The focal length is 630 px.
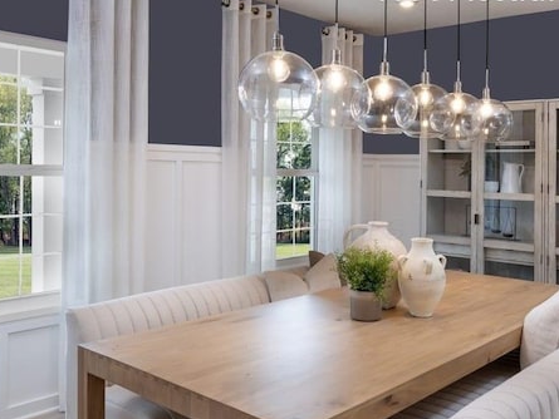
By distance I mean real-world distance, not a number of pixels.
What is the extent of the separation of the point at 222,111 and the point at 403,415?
2.48 meters

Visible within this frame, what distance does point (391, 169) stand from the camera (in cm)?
540

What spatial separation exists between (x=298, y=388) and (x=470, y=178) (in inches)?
129

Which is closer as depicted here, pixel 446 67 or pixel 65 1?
pixel 65 1

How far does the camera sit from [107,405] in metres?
2.40

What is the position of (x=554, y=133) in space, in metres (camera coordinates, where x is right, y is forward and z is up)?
(1.87, 4.21, 0.52)

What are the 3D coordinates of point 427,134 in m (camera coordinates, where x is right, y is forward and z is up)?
(0.75, 3.18, 0.38)

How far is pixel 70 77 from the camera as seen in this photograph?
11.4ft

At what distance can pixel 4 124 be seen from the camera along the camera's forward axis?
3485 millimetres

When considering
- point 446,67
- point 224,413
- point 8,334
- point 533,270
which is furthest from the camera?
point 446,67

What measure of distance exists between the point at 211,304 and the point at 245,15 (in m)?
2.05

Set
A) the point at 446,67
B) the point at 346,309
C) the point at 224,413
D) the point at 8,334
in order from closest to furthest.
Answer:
the point at 224,413, the point at 346,309, the point at 8,334, the point at 446,67

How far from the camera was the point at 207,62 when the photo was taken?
426cm

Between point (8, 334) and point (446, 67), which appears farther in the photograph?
point (446, 67)

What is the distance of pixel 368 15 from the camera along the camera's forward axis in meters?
4.75

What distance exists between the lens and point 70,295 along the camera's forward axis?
3.48 meters

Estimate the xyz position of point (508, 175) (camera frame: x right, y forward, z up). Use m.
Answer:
(1.65, 4.49, 0.25)

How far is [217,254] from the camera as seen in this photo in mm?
4281

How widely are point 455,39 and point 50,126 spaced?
10.5 ft

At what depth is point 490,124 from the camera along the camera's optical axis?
130 inches

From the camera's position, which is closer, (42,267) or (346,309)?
(346,309)

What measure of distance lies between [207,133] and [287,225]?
105 cm

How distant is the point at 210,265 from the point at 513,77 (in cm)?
267
